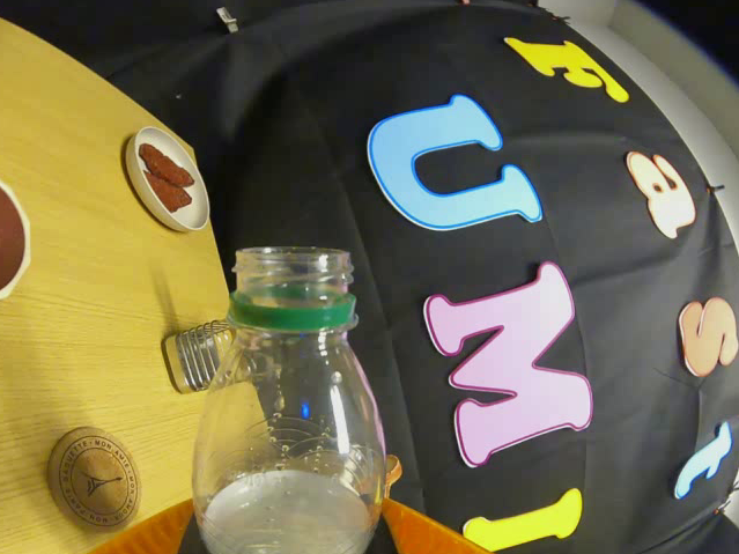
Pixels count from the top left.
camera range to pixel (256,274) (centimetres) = 8.9
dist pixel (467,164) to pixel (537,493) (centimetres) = 75.3
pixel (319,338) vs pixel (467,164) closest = pixel (319,338)
